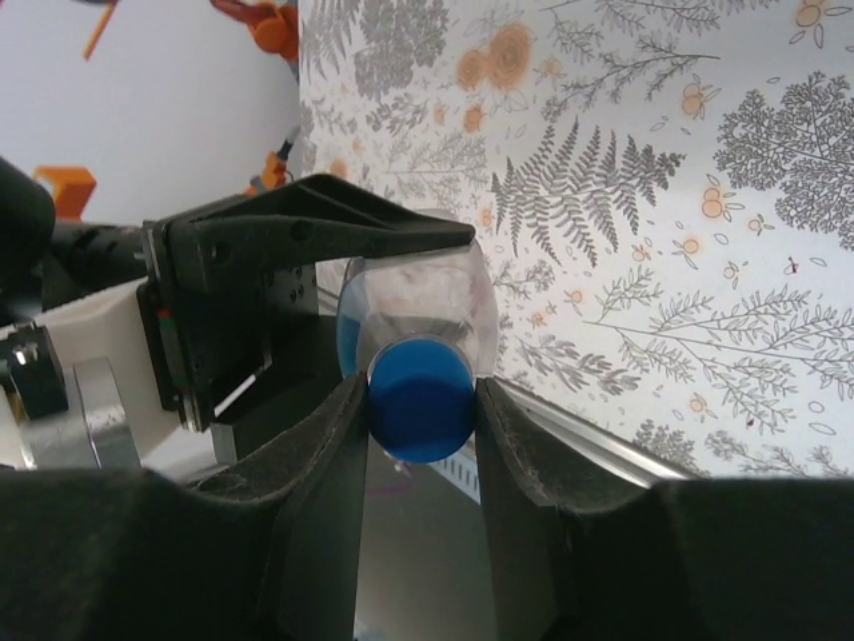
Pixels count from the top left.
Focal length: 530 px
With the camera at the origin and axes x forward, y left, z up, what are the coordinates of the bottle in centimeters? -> (17.7, 0.4, 0.2)
